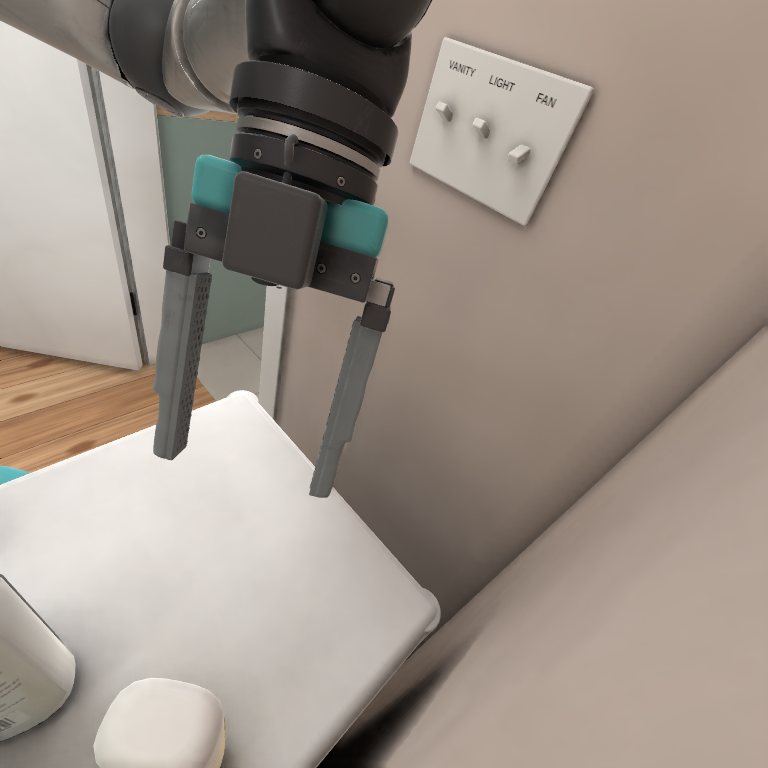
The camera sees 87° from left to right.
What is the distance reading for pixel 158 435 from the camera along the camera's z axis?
208mm

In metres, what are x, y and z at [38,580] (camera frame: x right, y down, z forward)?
(-0.272, 0.154, 0.314)

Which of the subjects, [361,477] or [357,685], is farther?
[361,477]

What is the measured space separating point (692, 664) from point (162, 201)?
1537mm

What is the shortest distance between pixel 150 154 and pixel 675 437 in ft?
4.69

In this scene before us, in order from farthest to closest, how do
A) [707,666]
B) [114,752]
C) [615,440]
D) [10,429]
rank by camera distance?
[10,429], [615,440], [114,752], [707,666]

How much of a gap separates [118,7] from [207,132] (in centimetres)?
114.7

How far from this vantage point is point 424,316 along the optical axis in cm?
53.3

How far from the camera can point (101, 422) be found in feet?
4.47

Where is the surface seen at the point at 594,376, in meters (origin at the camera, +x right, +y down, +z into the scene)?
(0.214, -0.008, 0.406)

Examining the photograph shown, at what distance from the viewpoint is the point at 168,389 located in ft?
0.66

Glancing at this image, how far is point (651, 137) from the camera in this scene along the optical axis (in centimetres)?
31.2

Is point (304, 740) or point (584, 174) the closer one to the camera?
point (304, 740)

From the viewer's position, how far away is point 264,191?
0.14 meters

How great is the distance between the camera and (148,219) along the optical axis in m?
1.26

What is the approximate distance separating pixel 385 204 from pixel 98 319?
133.0 centimetres

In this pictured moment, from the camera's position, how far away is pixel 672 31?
0.935 feet

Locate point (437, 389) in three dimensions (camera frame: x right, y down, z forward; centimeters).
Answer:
(7.5, 0.8, 56.2)

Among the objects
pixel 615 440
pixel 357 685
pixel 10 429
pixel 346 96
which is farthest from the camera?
pixel 10 429

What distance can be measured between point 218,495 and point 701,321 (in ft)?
1.52

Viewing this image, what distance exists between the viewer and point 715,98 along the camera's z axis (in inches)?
11.09

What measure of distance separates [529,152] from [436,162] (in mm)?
107

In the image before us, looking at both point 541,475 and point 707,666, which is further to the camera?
point 541,475
